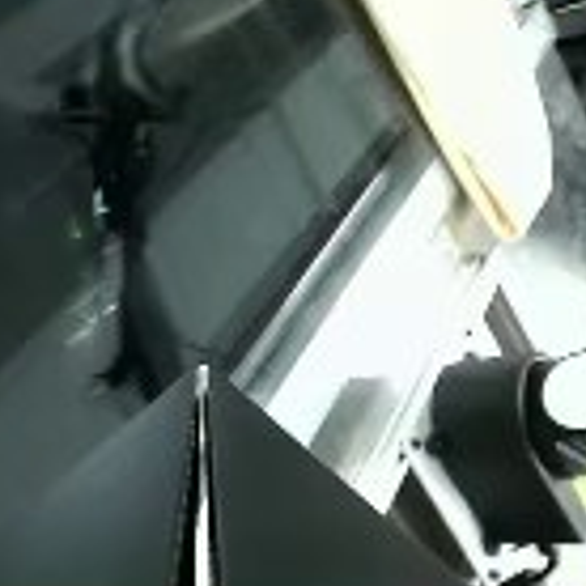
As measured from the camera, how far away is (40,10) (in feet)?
1.81

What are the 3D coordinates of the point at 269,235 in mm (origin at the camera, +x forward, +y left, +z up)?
(677, 16, 38)

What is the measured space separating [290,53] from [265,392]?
0.828 ft

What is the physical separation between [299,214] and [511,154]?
28.3 cm

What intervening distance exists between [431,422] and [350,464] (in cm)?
8.8

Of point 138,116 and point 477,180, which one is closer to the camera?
point 138,116

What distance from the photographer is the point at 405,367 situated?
77.4cm

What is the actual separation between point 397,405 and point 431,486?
61mm

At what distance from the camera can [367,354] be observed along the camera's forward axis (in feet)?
2.43

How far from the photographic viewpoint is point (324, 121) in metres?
0.75

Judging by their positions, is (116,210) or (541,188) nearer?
(116,210)

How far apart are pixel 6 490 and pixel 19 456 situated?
0.058 feet

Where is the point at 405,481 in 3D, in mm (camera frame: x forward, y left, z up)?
(732, -78, -133)

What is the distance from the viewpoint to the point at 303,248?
70.3 centimetres

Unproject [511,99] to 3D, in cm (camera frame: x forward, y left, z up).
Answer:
(92.7, -19.5, 17.3)

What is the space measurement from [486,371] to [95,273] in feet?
1.07

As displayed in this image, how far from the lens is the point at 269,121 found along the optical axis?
2.295 feet

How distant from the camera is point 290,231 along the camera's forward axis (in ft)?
2.28

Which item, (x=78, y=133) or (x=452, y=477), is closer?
(x=78, y=133)

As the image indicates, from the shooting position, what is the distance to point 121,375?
1.809ft

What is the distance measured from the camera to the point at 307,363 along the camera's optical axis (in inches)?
26.90
